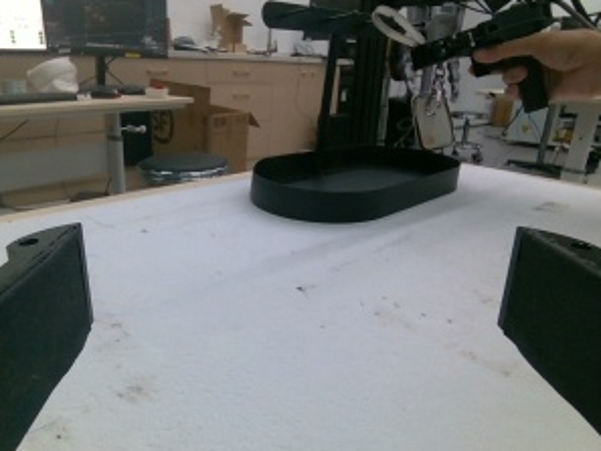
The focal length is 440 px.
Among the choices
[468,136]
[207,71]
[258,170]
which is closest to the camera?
[258,170]

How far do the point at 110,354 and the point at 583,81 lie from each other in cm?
50.8

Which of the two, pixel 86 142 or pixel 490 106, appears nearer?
pixel 86 142

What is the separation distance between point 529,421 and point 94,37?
1.95m

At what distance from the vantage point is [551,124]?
3141mm

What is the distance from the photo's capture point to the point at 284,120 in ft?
10.33

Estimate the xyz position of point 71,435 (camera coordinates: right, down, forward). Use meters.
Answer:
(-0.088, 0.081, 0.160)

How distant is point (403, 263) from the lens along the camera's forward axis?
1.102 ft

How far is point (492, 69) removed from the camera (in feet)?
1.68

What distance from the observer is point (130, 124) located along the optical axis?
2.27m

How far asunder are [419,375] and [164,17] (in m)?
2.07

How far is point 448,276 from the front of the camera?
1.056 feet

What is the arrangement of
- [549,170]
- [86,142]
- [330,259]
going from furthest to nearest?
1. [549,170]
2. [86,142]
3. [330,259]

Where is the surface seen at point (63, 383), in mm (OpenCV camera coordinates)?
(-106, 71, 185)

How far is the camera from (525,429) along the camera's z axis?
0.19 metres

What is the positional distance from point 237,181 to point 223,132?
175.7 cm

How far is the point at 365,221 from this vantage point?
0.42 metres

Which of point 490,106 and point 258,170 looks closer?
point 258,170

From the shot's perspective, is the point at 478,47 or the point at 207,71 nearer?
the point at 478,47

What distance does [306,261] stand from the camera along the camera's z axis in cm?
32.8

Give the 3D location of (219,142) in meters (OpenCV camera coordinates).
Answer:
(-0.416, -0.423, 2.206)

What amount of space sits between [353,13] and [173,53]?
2.13 meters

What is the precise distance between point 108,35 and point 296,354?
189.8 cm
